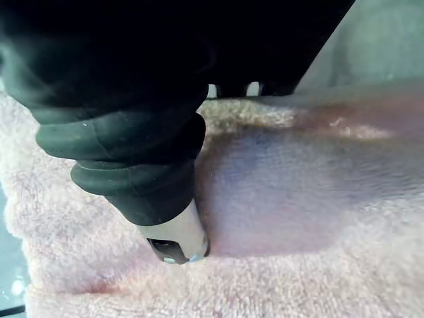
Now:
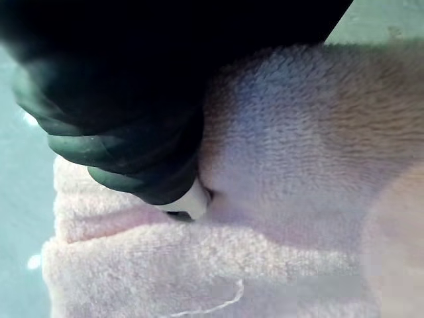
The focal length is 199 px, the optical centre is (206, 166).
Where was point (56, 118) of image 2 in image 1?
on the gripper
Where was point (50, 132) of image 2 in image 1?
on the gripper
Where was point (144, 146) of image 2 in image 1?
on the gripper
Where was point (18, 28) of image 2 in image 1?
on the gripper
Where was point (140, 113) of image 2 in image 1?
on the gripper
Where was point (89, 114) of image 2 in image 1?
on the gripper
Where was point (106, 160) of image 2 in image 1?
on the gripper
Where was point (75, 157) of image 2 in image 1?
on the gripper
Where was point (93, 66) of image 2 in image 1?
on the gripper
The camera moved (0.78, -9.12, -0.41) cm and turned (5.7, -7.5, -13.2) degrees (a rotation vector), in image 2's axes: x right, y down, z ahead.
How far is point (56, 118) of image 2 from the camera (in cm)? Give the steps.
In image 1: it moves with the camera, so can't triangulate
Estimated depth ≈ 4.8 cm
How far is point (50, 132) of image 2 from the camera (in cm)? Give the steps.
In image 1: it moves with the camera, so can't triangulate
Estimated depth ≈ 5.5 cm
